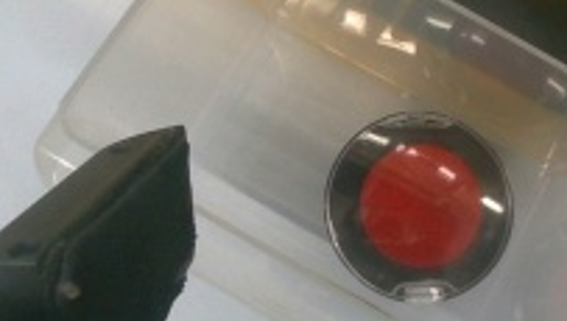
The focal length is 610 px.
nearest to cam (the surface at [529, 20]|the surface at [113, 210]): the surface at [113, 210]
viewer distance to the surface at [328, 104]: 24 cm
nearest pick (the surface at [495, 247], the surface at [146, 188]): the surface at [146, 188]
the surface at [20, 113]–the surface at [336, 51] distance: 12 cm
